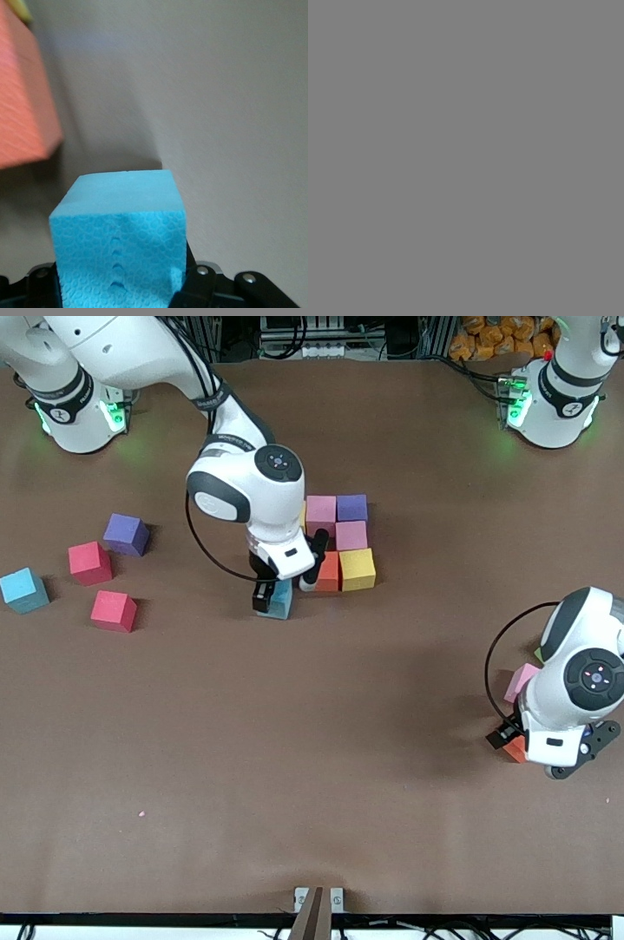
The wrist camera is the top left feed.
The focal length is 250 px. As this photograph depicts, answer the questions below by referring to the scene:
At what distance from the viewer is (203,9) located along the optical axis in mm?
156

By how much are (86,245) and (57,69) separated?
10.1cm

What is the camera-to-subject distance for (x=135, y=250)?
10.6cm

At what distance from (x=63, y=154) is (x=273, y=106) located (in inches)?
5.90

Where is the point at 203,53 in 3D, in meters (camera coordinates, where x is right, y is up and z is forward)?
(0.032, 0.065, 0.162)

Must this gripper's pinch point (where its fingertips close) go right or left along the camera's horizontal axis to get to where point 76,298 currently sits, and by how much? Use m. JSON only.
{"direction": "left", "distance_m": 0.018}

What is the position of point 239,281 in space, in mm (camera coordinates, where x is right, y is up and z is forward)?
(36, -54, 105)

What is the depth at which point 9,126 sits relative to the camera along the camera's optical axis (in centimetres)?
8.8

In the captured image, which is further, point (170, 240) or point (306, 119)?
point (306, 119)

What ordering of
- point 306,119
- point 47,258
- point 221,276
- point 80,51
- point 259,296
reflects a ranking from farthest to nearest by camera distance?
point 306,119 → point 47,258 → point 80,51 → point 221,276 → point 259,296

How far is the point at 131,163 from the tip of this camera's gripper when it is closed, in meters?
0.054

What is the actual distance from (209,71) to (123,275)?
13.2 centimetres

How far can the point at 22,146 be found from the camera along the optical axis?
3.58 inches

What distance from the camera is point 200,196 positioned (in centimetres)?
18.3

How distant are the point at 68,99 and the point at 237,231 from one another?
15.8cm

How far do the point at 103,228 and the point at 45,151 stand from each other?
0.039 metres

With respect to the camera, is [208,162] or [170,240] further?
[208,162]

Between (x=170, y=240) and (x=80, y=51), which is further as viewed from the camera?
(x=80, y=51)

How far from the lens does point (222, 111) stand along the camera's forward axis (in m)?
0.173

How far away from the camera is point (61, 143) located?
0.152m

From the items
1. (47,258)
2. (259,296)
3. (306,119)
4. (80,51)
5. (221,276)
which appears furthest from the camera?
(306,119)

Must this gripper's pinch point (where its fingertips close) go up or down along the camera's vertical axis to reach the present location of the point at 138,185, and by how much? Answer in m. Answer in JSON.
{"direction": "up", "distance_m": 0.043}

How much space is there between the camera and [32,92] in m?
0.101

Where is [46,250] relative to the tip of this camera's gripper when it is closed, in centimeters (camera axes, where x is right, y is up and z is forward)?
(-5.6, -0.5, 0.0)

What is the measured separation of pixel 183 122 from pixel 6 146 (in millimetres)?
110

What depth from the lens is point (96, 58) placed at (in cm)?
14.8

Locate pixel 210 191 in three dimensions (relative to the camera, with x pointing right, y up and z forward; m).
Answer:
(0.041, -0.028, 0.184)
